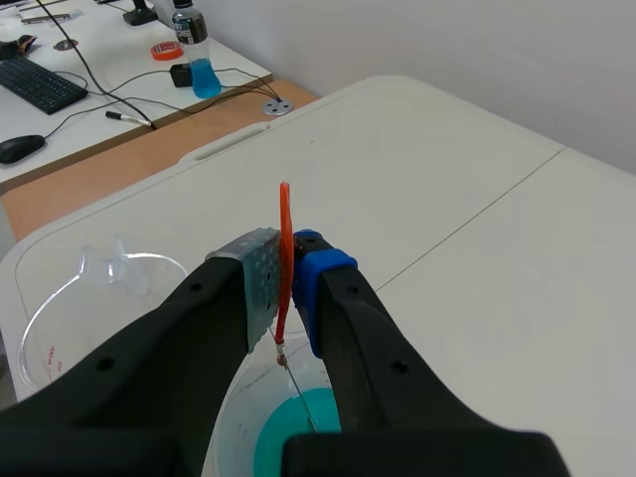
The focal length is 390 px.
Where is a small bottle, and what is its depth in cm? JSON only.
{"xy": [191, 30], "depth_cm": 84.3}
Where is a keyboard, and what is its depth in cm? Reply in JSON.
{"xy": [43, 88], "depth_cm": 100.9}
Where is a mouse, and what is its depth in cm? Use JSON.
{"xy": [16, 148], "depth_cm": 82.1}
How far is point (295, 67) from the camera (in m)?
0.97
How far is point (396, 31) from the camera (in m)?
0.68
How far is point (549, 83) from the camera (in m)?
0.53
